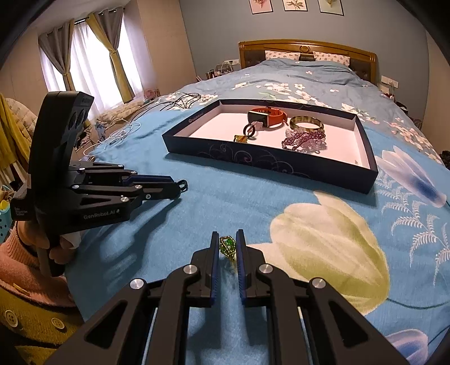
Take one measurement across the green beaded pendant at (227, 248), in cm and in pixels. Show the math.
True size ≈ 1.7 cm
Edge pixels: (227, 235), (227, 257)
Size in pixels = 257 − 235 = 22 px
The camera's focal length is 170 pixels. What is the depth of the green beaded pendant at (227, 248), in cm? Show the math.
Depth = focal length × true size / size in pixels = 170 × 1.7 / 22 = 13.1 cm
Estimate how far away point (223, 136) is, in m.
0.278
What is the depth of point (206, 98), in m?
0.898
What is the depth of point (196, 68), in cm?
237.0
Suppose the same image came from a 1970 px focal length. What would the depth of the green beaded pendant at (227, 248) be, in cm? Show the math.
Depth = focal length × true size / size in pixels = 1970 × 1.7 / 22 = 152.2 cm
